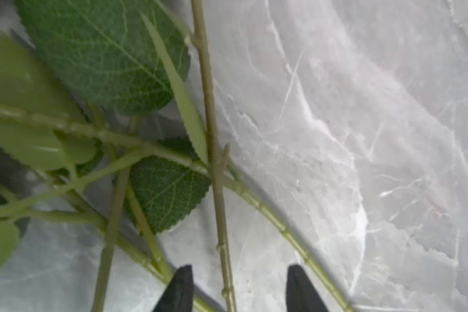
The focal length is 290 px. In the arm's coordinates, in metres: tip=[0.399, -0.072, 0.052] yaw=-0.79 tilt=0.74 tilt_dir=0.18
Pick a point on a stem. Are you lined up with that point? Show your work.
Stem: pixel (218, 215)
Where the gripper would land if lowered vertically: (209, 249)
Offset right in the picture ≈ 0.001 m
Offset up in the picture ≈ 0.016 m
Picture right, in the arm's axes = (cos(yaw), sin(yaw)) = (cos(-0.79), sin(-0.79)) = (0.704, -0.710)
Picture up, in the arm's axes = (-sin(yaw), cos(yaw)) = (0.710, 0.704)
Move = offset right × picture right + offset up × picture up = 0.001 × (0.704, -0.710) + 0.016 × (0.710, 0.704) = (0.012, 0.011) m
New position = tip + move = (0.399, -0.072) + (0.012, 0.011) = (0.411, -0.061) m
Length of the move = √(0.012² + 0.011²) = 0.016 m
Lined up (within 0.02 m)? 0.016 < 0.02, so yes
